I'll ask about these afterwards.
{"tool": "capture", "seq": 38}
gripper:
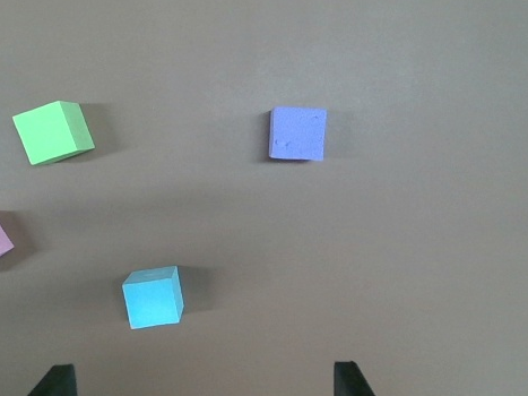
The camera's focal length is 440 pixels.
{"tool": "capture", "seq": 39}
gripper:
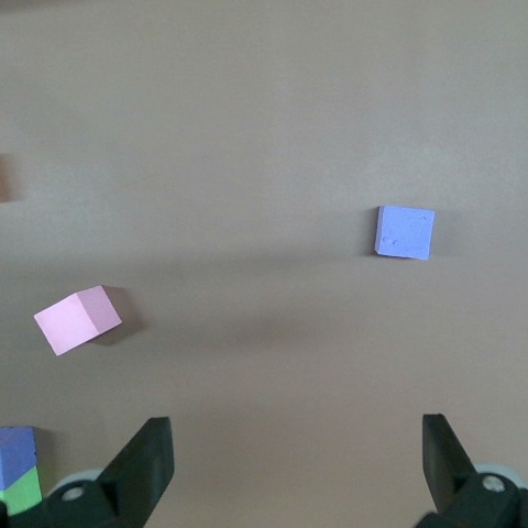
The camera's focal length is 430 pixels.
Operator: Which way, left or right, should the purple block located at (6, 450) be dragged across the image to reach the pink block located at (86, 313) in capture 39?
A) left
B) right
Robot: B
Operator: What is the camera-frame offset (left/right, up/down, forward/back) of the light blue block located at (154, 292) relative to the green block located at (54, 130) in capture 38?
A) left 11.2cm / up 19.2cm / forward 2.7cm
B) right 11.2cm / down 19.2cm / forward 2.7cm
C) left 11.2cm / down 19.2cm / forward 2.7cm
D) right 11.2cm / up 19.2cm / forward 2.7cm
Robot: B
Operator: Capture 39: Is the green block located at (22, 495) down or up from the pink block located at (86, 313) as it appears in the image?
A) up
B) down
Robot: B
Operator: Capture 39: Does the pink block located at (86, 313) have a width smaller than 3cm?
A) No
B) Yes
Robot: A
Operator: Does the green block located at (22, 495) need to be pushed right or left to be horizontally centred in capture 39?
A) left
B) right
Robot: B
